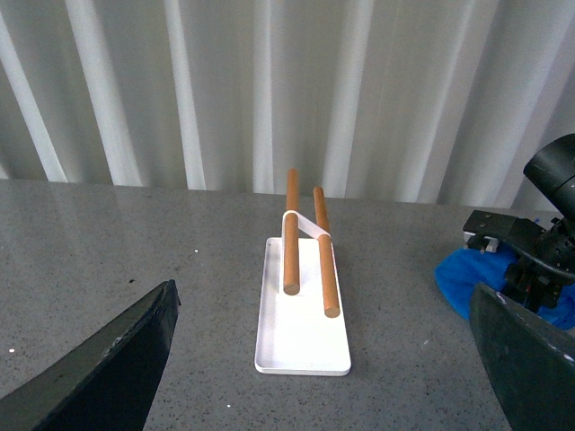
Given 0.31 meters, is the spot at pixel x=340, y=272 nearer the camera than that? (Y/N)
N.
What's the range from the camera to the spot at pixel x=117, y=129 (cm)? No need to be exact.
It's 69 centimeters away.
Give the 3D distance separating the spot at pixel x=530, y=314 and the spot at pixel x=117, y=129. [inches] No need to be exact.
My estimate is 29 inches.
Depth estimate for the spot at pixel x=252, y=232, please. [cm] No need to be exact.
63 centimeters from the camera.
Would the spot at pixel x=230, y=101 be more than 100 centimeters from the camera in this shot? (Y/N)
N.
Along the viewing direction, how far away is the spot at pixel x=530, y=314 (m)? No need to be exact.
Its depth is about 0.08 meters.
